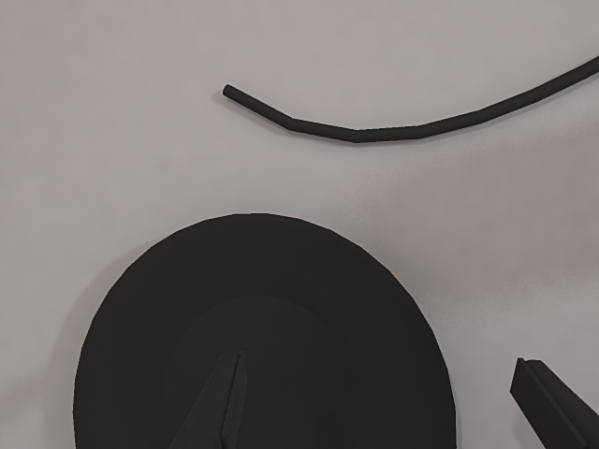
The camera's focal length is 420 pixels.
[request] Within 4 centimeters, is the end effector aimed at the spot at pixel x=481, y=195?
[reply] No.
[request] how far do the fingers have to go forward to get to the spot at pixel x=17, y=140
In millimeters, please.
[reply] 122 millimeters in the pointing direction.
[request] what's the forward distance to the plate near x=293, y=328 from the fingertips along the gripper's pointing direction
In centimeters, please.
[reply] About 5.6 centimeters, forward only.
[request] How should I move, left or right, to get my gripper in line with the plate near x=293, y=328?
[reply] The answer is left.
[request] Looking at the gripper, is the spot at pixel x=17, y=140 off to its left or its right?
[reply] Left, I think.
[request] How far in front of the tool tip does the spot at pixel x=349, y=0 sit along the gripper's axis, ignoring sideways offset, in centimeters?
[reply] Estimated 11.8 centimeters.
